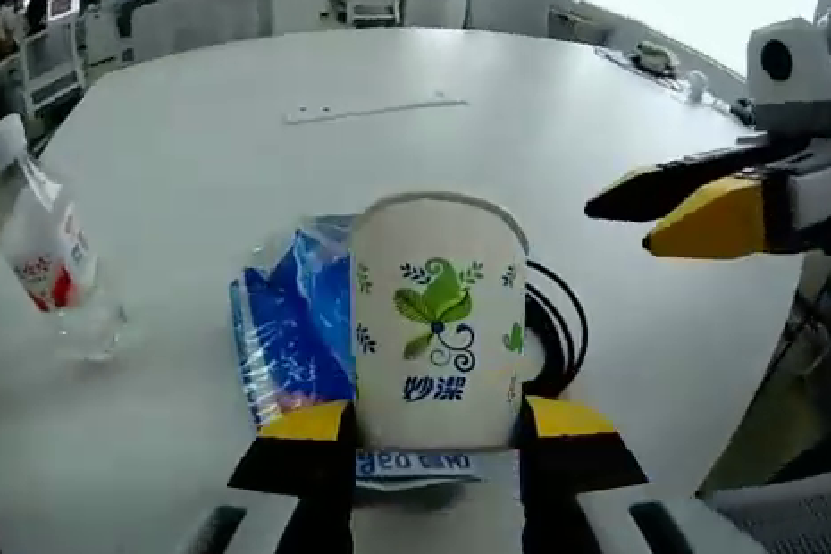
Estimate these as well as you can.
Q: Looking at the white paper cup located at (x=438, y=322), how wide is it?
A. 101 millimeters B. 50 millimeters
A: B. 50 millimeters
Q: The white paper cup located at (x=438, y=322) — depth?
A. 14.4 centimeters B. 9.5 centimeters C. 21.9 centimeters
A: B. 9.5 centimeters
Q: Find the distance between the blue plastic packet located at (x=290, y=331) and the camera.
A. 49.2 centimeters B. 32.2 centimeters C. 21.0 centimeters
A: C. 21.0 centimeters
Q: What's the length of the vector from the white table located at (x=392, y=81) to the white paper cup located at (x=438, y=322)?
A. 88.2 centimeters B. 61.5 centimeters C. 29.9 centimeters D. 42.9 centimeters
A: B. 61.5 centimeters
